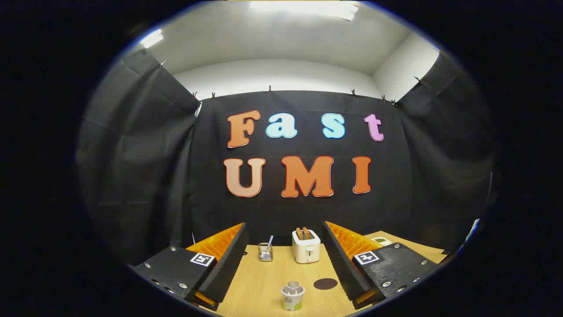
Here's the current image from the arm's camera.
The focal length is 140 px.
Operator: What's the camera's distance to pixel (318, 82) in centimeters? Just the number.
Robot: 159.3
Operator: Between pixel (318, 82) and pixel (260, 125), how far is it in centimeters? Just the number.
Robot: 125.7
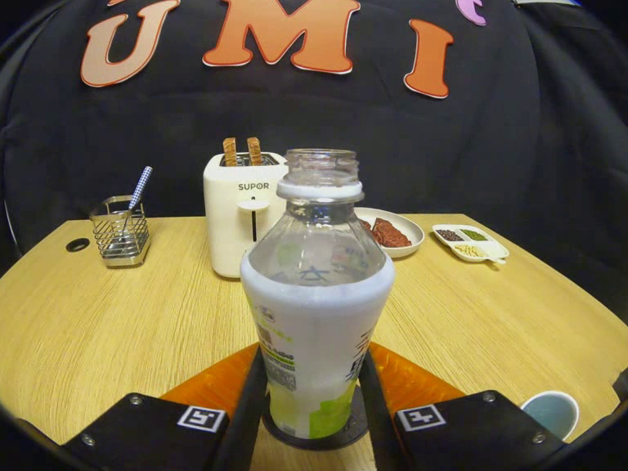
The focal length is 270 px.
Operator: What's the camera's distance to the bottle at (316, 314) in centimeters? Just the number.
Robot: 8.2
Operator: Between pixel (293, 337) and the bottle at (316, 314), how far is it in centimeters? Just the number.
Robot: 1.7
